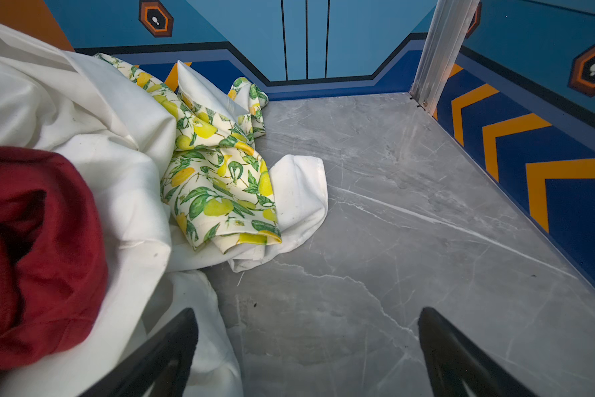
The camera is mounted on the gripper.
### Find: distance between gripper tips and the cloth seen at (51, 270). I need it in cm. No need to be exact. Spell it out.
fourteen centimetres

